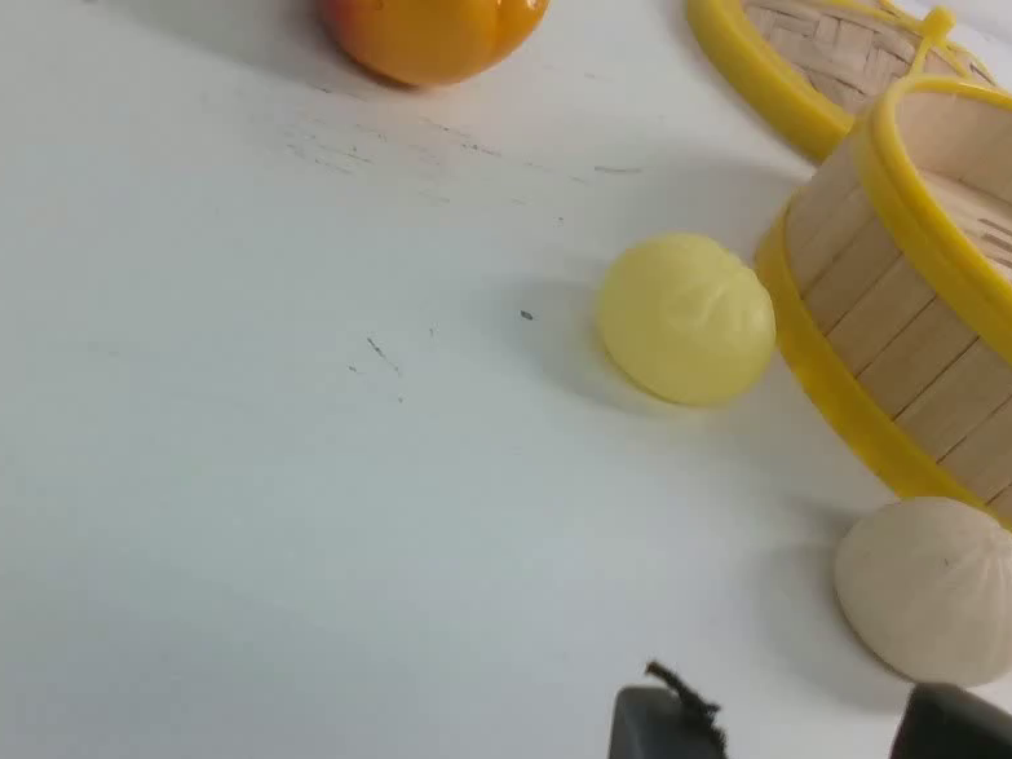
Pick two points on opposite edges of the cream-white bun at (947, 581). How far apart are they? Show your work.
Real size ≈ 4.5 cm
Edges: (874, 655), (1002, 527)
Apparent size = √((1002 − 874)² + (655 − 527)²) = 181 px
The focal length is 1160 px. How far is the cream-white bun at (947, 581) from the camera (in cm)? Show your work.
Distance = focal length × real size ÷ apparent size = 1160 × 4.5 ÷ 181 = 28.8 cm
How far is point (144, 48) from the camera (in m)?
0.369
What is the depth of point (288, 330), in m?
0.306
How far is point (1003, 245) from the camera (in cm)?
48.0
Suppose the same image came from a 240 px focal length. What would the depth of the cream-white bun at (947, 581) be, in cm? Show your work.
Distance = focal length × real size ÷ apparent size = 240 × 4.5 ÷ 181 = 6.0 cm
